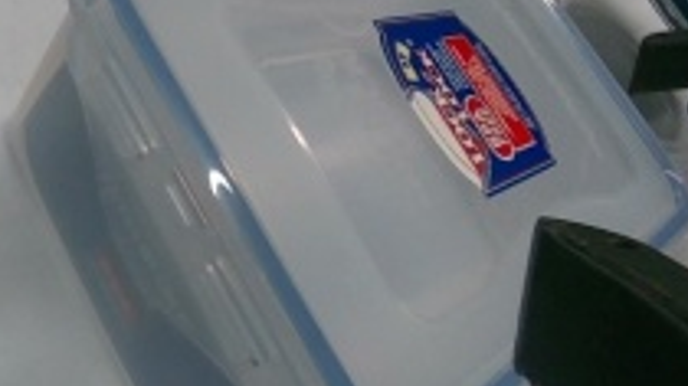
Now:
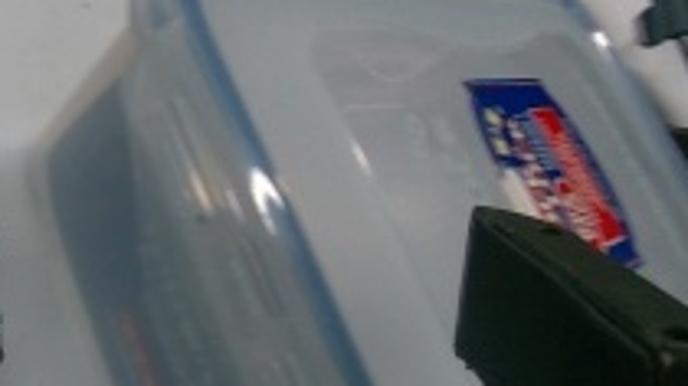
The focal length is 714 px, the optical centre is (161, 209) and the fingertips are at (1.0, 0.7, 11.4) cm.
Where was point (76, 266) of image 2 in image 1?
[57, 218]
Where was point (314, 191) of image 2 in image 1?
[232, 125]
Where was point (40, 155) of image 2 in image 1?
[17, 126]
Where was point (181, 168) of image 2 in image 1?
[120, 117]
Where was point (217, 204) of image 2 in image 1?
[151, 142]
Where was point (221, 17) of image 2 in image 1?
out of view
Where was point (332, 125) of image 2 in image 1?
[247, 71]
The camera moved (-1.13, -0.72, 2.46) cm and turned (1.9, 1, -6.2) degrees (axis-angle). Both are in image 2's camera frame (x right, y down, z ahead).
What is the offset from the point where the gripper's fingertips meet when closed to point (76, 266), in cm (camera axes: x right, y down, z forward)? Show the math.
In image 1: (57, 218)
Lens distortion: small
Corrected for the turn = (57, 218) rotated by (-1.9, -1, 6.2) degrees = (43, 230)
Shift in y = 230 - 266 = -36 px
Pixels from centre = 230 - 209 = 21 px
Depth = (focal length * move down - pixels from centre * move ahead) / shift = (714 * (-0.72) - 21 * 2.46) / (-36) = (-514.08 - 51.66) / (-36) = -565.74 / (-36) = 15.7 cm
Right of the camera = (x - centre x) * depth / focal length = (76 - 161) * 15.7 / 714 = -1.9 cm
Down from the camera = (y - centre y) * depth / focal length = (266 - 209) * 15.7 / 714 = 1.3 cm
Offset = (right, down, depth) - fingertips = (-1.9, 1.3, 15.7) - (1.0, 0.7, 11.4) = (-2.9, 0.6, 4.3) cm
If I closed now, would that point be between the fingertips? no
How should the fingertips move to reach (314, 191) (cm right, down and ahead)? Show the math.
In image 1: (232, 125)
Lens distortion: small
Corrected for the turn = (232, 125) rotated by (-1.9, -1, 6.2) degrees = (227, 156)
Shift in x = 227 - 314 = -87 px
Pixels from centre = 227 - 161 = 66 px
Depth = (focal length * move right - pixels from centre * move ahead) / shift = (714 * (-1.13) - 66 * 2.46) / (-87) = (-806.82 - 162.36) / (-87) = -969.18 / (-87) = 11.1 cm
Right of the camera = (x - centre x) * depth / focal length = (314 - 161) * 11.1 / 714 = 2.4 cm
Down from the camera = (y - centre y) * depth / focal length = (191 - 209) * 11.1 / 714 = -0.3 cm
Offset = (right, down, depth) - fingertips = (2.4, -0.3, 11.1) - (1.0, 0.7, 11.4) = (1.4, -1.0, -0.3) cm
If I closed now, would that point be between the fingertips? maybe
